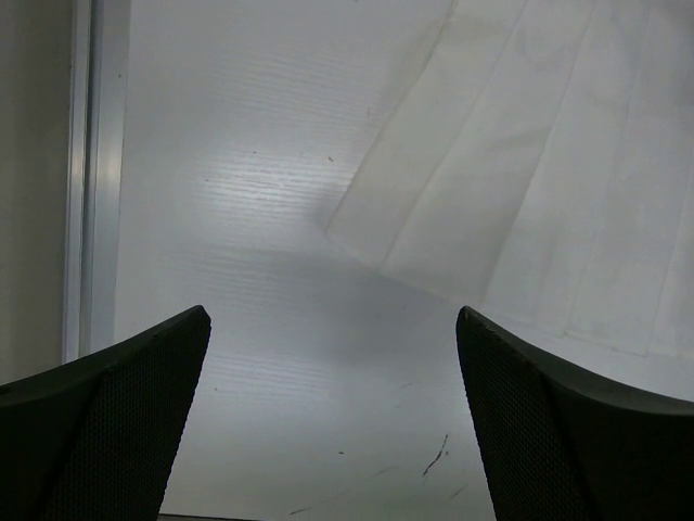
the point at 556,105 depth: 31.6 cm
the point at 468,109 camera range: 31.3 cm
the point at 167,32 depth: 29.5 cm
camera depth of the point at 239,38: 29.8 cm
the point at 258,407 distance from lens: 33.5 cm
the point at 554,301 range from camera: 33.6 cm
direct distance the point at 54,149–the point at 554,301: 39.2 cm
